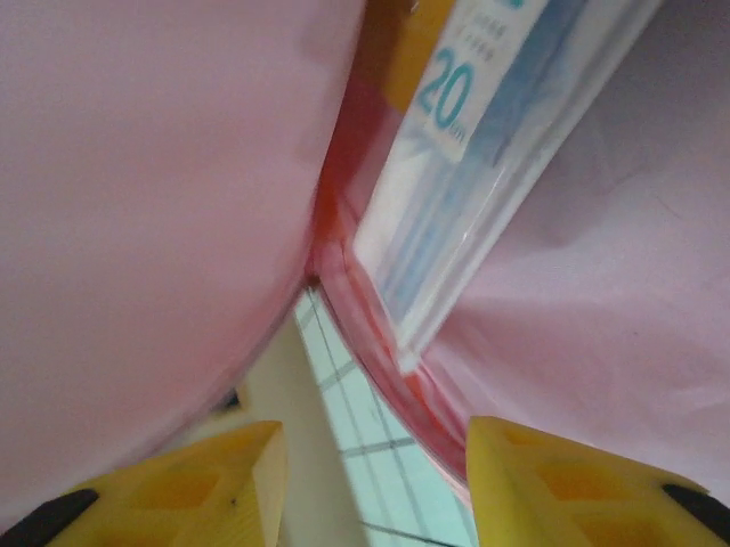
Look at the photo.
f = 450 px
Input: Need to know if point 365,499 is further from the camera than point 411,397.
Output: yes
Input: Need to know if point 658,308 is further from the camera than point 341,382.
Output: no
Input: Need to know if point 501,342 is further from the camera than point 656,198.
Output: yes
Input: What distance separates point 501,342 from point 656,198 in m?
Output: 0.081
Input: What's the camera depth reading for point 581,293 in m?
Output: 0.164
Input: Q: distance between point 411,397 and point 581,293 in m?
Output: 0.086
